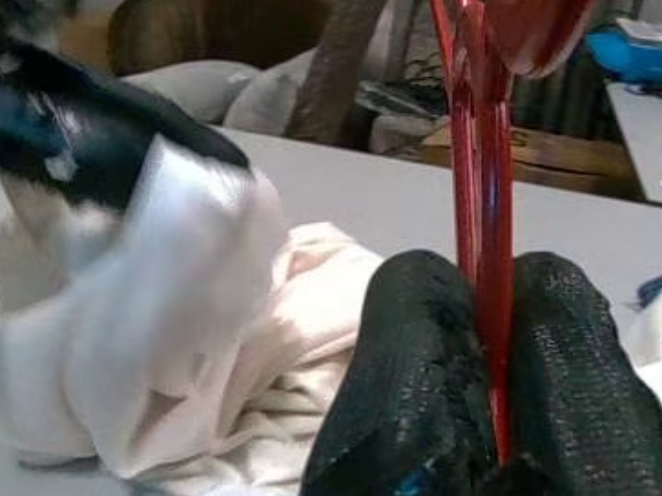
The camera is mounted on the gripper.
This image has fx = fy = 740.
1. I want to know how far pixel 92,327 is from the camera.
25.2 centimetres.
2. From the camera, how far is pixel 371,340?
7.5 centimetres.
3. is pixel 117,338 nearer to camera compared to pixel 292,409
Yes.
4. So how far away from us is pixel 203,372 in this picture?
27.4 centimetres.
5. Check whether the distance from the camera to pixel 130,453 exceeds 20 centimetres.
Yes.
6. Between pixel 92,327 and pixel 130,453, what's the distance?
5.6 centimetres.
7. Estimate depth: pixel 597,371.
6.6 centimetres.
